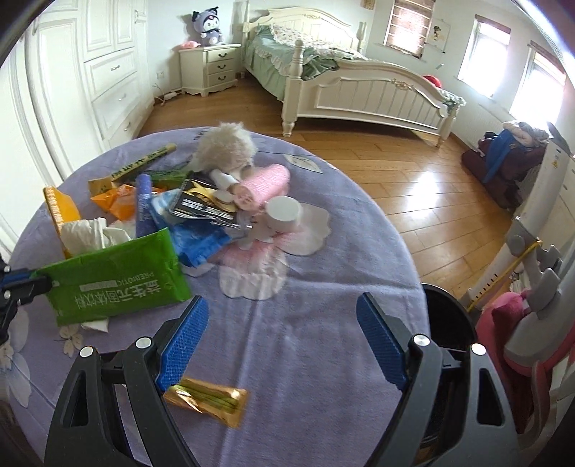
The actual distance between the point at (298, 74) and the fluffy toy near (226, 147) is close to 1.243 m.
Of the small gold wrapper near (206, 399) and the white cap near (284, 214), the one nearer the lens is the small gold wrapper.
The distance from the camera to the point at (202, 118) is 1.568 m.
From the lens, the fluffy toy near (226, 147) is about 0.222 m away.
Ranking the point at (298, 74) and the black trash bin near (449, 323) by depth, the farther comes out as the point at (298, 74).
The distance between the lens and the pink roller near (265, 186) is 0.217 m.
